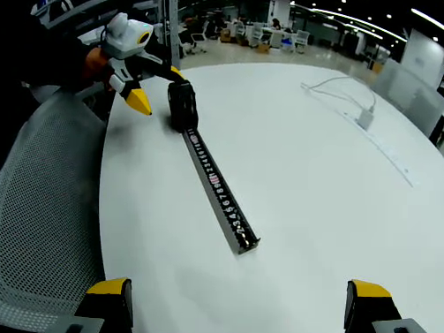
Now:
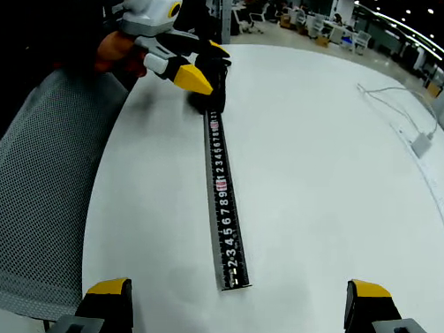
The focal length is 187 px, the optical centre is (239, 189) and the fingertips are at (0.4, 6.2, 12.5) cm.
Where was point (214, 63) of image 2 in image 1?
[184, 87]
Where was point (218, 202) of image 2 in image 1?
[216, 192]
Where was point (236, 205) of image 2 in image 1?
[230, 191]
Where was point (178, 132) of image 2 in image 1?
[164, 148]
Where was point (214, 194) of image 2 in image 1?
[211, 187]
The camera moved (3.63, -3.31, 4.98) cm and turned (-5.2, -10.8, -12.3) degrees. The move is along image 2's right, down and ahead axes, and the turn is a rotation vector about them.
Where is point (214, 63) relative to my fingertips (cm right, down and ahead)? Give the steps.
In image 1: (184, 87)
Lens distortion: large, but it mostly cancels out here
Corrected for the turn = (184, 87) rotated by (5.2, 10.8, 12.3) degrees = (244, 61)
Disparity in x = 244 - 214 = 30 px
Pixels from centre = 244 - 239 = 5 px
Depth = (focal length × move right - pixels from centre × move ahead) / disparity = (187 × 3.63 - 5 × 4.98) / 30 = (678.81 - 24.9) / 30 = 653.91 / 30 = 21.8 cm
Right of the camera ≈ -3.4 cm
Down from the camera ≈ -17.8 cm
Offset = (right, down, depth) - fingertips = (-3.4, -17.8, 21.8) - (0.4, 6.2, 12.5) = (-3.8, -24.0, 9.3) cm
Would the fingertips close on that exact spot? no
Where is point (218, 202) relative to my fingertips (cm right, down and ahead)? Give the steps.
In image 1: (216, 192)
Lens distortion: small
Corrected for the turn = (216, 192) rotated by (5.2, 10.8, 12.3) degrees = (253, 174)
Disparity in x = 253 - 218 = 35 px
Pixels from centre = 253 - 239 = 14 px
Depth = (focal length × move right - pixels from centre × move ahead) / disparity = (187 × 3.63 - 14 × 4.98) / 35 = (678.81 - 69.72) / 35 = 609.09 / 35 = 17.4 cm
Right of the camera = (x - centre x) × depth / focal length = (218 - 239) × 17.4 / 187 = -2.0 cm
Down from the camera = (y - centre y) × depth / focal length = (202 - 189) × 17.4 / 187 = 1.2 cm
Offset = (right, down, depth) - fingertips = (-2.0, 1.2, 17.4) - (0.4, 6.2, 12.5) = (-2.4, -5.0, 4.9) cm
Would the fingertips close on that exact spot? no
